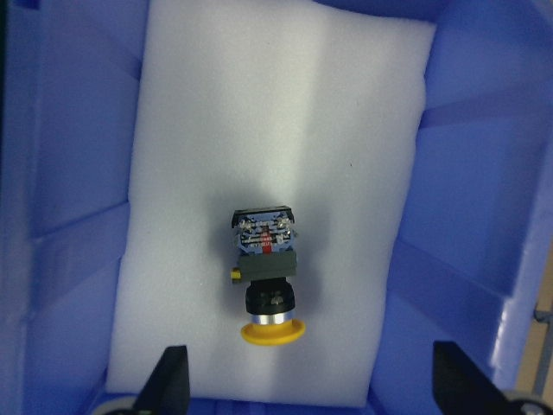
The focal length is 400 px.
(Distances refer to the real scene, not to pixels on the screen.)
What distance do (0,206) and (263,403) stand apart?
0.220m

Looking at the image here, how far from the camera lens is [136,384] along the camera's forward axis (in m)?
0.271

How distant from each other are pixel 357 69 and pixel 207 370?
0.740ft

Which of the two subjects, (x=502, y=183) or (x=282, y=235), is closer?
(x=502, y=183)

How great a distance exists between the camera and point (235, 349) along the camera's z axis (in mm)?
276

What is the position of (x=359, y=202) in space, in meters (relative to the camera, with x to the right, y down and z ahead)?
(0.055, -0.003, 0.275)

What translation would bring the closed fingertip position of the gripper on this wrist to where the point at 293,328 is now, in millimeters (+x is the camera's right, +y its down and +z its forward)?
(-3, 17, 86)

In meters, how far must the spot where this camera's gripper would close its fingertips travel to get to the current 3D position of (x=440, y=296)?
0.101

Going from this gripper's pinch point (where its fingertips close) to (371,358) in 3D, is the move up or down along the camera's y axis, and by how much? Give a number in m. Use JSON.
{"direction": "down", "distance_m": 0.050}

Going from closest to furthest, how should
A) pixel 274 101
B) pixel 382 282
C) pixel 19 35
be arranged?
pixel 19 35 → pixel 274 101 → pixel 382 282

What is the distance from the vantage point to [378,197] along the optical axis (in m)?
0.276

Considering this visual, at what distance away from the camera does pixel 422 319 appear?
0.237 metres

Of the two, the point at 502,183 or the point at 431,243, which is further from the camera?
the point at 431,243

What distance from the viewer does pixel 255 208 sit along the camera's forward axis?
26.2 cm

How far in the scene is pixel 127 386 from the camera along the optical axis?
272 millimetres

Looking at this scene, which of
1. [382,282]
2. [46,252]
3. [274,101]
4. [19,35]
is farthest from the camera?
[382,282]

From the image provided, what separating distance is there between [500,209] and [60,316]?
0.209 m

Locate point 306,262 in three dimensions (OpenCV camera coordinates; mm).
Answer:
(19, 38, 275)

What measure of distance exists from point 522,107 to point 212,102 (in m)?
0.172

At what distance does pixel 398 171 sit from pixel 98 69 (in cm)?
19.2

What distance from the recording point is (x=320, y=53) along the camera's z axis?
0.259 meters

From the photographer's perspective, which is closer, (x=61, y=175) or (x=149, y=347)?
(x=61, y=175)

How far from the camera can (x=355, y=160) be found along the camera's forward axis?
0.890 feet

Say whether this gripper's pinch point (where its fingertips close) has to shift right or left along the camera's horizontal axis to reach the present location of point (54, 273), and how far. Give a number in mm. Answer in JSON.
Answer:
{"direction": "left", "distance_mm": 107}

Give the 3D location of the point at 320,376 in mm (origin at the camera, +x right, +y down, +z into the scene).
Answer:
(30, 120, 284)

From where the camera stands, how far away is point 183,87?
0.835 ft

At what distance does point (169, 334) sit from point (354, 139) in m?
0.181
